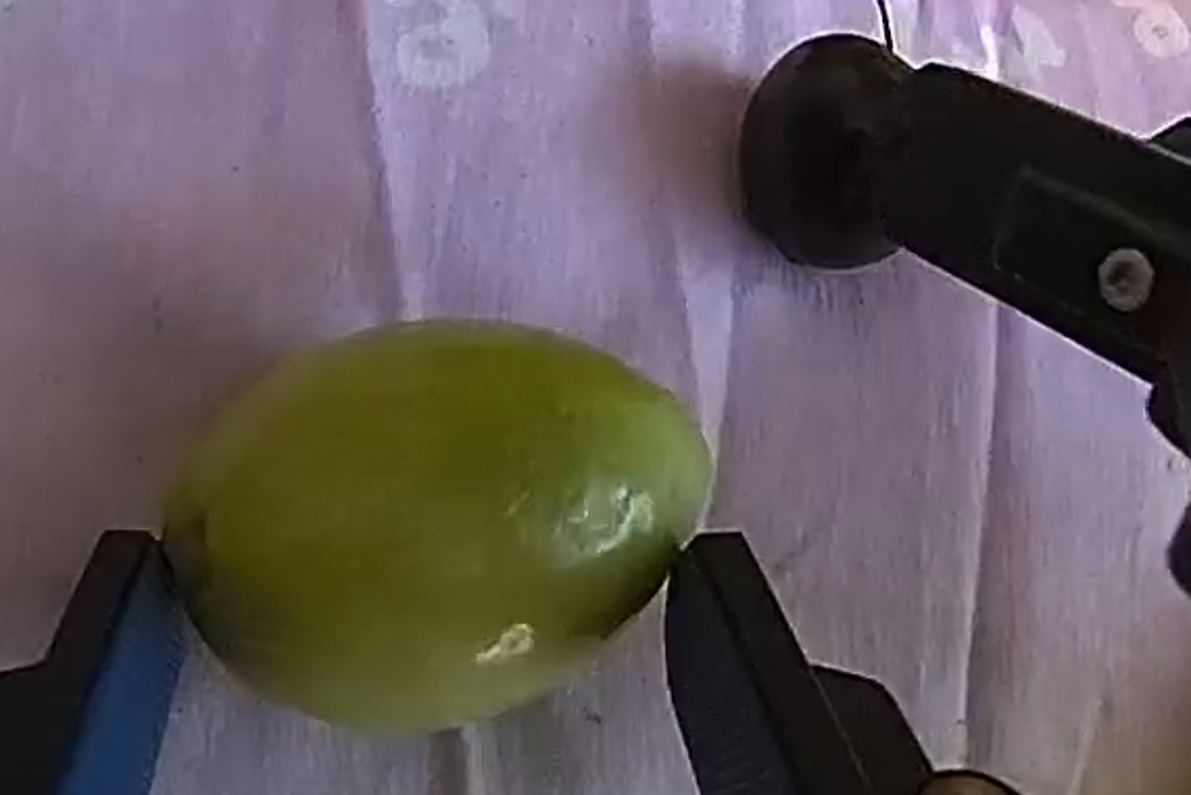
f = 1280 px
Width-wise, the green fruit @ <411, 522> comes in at 4 centimetres.
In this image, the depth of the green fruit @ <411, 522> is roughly 10 centimetres.
